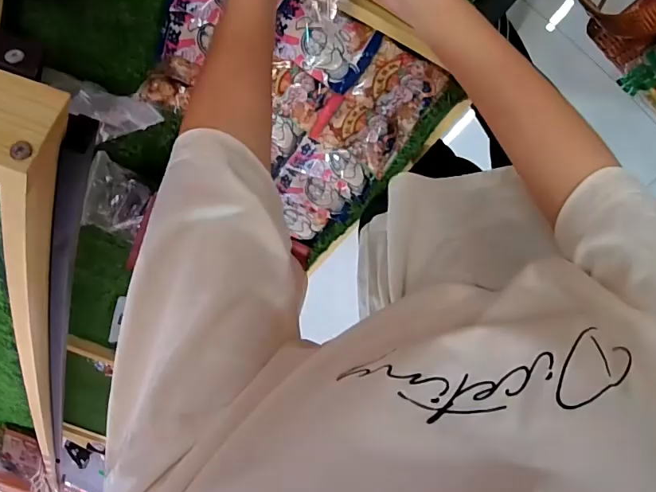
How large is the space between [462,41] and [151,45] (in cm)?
44.1

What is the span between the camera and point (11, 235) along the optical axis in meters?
0.226

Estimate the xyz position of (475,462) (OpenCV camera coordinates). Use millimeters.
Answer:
(69, 103, 207)

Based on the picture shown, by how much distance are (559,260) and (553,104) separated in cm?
10.5

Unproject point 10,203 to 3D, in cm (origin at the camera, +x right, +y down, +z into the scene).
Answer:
(-15.8, -1.9, 20.5)

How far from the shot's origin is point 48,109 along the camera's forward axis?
0.211 meters

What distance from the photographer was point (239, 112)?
1.094 ft

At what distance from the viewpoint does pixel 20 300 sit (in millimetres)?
282

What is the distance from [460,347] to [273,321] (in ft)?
0.396

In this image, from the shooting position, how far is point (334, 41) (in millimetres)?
533

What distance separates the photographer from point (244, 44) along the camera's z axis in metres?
0.341

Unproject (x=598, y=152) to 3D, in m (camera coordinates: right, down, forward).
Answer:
(0.180, -0.061, 0.286)

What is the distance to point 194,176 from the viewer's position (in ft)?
0.967

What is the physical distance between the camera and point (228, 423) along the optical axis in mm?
230

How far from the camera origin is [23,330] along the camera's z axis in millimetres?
320
